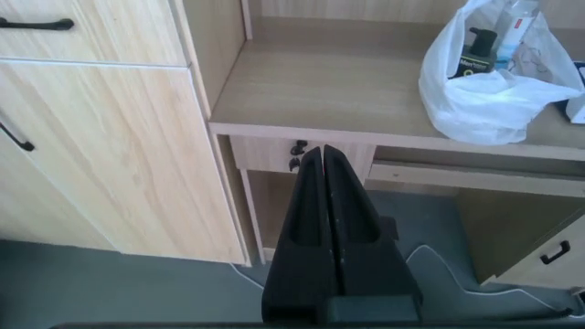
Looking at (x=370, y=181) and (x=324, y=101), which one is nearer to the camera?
(x=324, y=101)

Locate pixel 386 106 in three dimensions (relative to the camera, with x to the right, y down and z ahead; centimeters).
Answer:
(19.0, -12.7, 59.8)

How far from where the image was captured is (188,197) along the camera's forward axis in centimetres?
74.1

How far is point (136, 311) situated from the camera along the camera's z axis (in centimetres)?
95.0

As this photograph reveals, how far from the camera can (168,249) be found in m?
0.95

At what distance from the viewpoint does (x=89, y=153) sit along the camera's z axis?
64.8 centimetres

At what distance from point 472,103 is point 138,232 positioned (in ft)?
2.94

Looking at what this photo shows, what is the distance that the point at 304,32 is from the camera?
2.563 feet

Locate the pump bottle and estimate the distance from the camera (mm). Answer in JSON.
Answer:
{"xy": [475, 56], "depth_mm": 542}

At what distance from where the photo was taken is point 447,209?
3.991 ft

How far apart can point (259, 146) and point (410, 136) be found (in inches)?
11.49

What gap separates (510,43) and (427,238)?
77.2cm

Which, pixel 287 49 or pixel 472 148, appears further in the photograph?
pixel 287 49

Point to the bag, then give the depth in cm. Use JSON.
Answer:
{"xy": [494, 96], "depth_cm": 47.8}

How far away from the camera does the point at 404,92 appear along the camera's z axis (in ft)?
2.06

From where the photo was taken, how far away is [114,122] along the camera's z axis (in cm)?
57.7

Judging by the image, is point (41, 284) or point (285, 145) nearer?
point (285, 145)

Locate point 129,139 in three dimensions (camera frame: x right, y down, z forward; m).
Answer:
(-0.329, -0.062, 0.609)

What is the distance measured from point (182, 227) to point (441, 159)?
68.3cm
